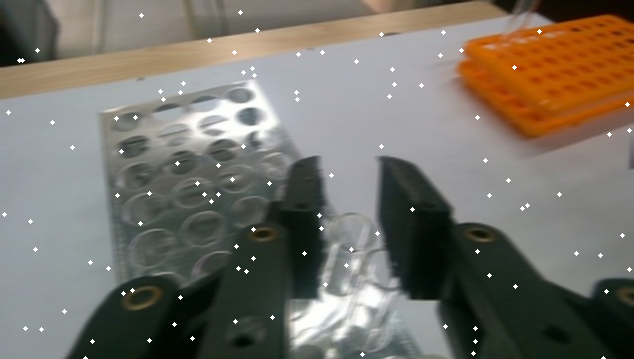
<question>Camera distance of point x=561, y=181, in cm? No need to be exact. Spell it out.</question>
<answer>Twenty-nine centimetres.</answer>
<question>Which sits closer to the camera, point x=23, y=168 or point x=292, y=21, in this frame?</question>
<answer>Point x=23, y=168.</answer>
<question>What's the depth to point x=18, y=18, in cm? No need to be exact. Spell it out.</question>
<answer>One hundred eighteen centimetres.</answer>
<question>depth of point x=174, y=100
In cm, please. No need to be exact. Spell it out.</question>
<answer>Twenty-one centimetres.</answer>
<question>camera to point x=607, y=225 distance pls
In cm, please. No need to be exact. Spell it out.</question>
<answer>Twenty-six centimetres.</answer>
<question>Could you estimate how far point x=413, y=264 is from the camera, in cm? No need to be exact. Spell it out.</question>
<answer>Eight centimetres.</answer>
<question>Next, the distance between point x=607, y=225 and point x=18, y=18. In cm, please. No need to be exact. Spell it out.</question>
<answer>One hundred seventy-two centimetres.</answer>
